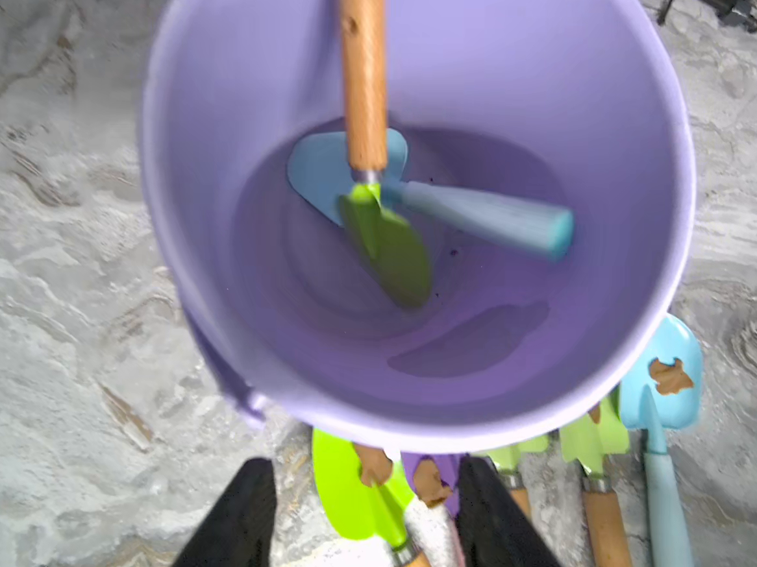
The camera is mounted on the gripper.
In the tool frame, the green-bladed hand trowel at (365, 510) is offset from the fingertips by 4 mm left, 197 mm down and 123 mm forward.
